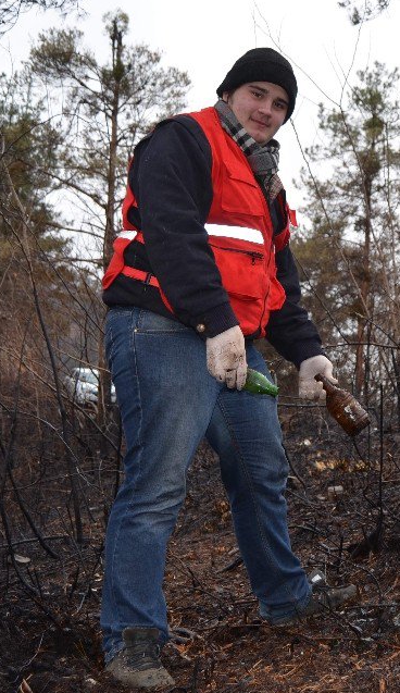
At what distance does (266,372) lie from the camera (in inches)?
121

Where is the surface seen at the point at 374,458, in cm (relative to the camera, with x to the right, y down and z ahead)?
(128, 82, 585)

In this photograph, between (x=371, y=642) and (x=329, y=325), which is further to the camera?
(x=329, y=325)

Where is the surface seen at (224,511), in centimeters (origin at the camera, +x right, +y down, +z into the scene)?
(16, 111, 533)

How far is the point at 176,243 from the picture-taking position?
8.15ft

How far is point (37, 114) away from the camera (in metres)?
9.22

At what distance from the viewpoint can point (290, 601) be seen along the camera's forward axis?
2927 millimetres

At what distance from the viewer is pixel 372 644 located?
2687 mm

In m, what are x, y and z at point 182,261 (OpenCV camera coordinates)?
(-0.06, -0.26, 2.47)

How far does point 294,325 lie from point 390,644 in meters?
1.29

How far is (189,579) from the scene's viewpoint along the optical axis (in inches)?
156

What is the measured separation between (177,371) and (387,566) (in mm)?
1545

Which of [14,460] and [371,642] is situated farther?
[14,460]

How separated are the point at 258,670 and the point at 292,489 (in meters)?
3.06

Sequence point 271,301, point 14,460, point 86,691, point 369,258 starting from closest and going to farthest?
point 86,691 → point 271,301 → point 14,460 → point 369,258

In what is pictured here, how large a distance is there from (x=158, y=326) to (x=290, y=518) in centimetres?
241

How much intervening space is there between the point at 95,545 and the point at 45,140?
1072 cm

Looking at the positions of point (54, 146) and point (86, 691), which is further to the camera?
point (54, 146)

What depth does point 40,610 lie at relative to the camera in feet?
10.5

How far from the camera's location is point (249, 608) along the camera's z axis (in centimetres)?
321

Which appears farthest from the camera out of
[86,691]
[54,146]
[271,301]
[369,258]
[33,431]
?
[369,258]

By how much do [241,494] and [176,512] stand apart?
1.47 ft

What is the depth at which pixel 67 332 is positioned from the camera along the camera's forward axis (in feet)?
32.5
